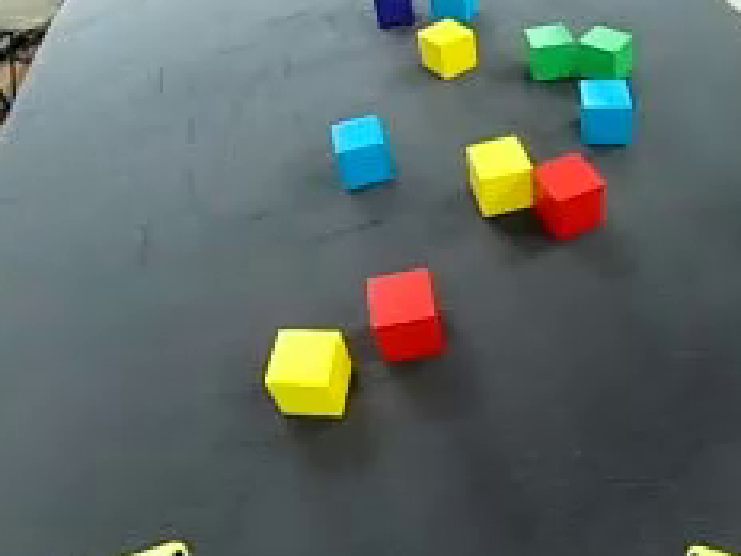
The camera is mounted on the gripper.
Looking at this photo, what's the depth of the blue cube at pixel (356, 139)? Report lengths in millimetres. 396 mm.
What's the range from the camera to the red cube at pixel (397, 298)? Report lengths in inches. Close to 12.6 in.
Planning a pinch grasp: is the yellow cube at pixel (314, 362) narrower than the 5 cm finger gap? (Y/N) Y
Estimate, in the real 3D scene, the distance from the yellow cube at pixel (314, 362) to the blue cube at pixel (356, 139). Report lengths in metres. roughly 0.159 m
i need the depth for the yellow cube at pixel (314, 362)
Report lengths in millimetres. The depth is 302 mm.
